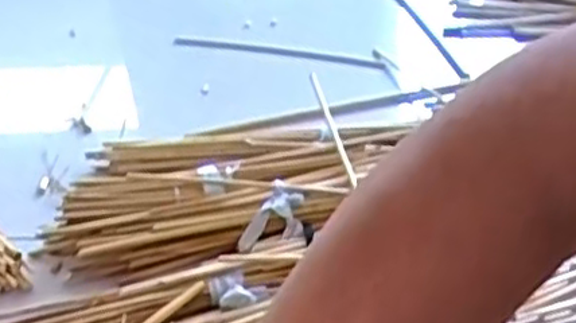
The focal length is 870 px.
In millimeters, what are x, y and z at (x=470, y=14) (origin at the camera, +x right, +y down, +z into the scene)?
(330, -266, 1552)

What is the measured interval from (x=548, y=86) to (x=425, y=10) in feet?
4.536

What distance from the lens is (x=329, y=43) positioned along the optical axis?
1.934 meters

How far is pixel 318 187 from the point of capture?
924 mm

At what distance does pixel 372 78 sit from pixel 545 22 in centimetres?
41.3

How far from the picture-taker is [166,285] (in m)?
0.843

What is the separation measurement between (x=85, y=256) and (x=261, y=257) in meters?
0.180

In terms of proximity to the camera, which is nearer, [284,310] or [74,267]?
[284,310]

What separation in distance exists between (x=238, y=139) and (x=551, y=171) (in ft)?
2.586

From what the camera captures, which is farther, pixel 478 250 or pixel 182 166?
pixel 182 166

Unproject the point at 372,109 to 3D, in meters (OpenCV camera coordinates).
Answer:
(0.115, -0.071, 1.181)

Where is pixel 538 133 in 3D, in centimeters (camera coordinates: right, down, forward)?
(8.2, -0.9, 28.1)

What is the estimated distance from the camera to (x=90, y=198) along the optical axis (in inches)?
36.30

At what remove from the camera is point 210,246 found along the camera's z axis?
88.2 cm

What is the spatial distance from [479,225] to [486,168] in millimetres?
19

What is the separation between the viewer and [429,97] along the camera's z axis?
115.9cm

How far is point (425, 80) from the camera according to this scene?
6.364 feet

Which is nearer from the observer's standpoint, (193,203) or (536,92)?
(536,92)

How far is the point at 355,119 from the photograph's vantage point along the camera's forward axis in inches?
46.05

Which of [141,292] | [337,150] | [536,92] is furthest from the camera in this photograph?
[337,150]

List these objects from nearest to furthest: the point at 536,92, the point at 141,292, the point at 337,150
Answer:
the point at 536,92 → the point at 141,292 → the point at 337,150

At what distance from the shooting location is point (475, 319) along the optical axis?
0.307 metres

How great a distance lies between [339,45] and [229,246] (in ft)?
3.672
